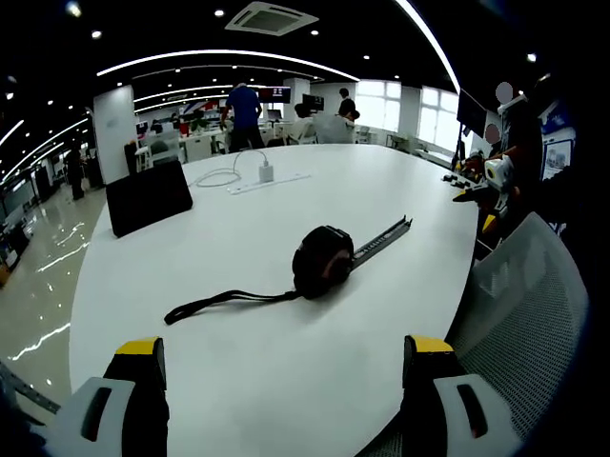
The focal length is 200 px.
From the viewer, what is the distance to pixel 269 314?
24.3 cm

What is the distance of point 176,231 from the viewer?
1.271 feet

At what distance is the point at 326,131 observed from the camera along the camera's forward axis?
5.030 feet

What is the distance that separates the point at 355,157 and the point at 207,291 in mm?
1065

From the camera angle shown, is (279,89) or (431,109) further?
(431,109)

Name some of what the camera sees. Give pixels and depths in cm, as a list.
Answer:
- case (323, 260): 22.8 cm
- blade (381, 237): 37.2 cm

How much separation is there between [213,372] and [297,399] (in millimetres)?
94

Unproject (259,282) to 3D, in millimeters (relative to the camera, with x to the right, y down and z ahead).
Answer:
(-48, 59, 287)

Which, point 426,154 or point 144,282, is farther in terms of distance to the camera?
point 426,154

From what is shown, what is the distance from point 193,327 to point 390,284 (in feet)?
0.945

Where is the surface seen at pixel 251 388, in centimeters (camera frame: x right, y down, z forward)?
(-4.3, 15.1, 16.4)

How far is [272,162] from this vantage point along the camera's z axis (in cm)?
85.4

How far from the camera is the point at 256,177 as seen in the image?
0.667 metres

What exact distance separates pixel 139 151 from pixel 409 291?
3532mm

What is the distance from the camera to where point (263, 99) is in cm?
336.3

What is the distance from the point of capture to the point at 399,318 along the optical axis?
0.233 m

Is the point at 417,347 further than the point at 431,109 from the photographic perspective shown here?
No

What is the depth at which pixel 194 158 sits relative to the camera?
2.839 meters
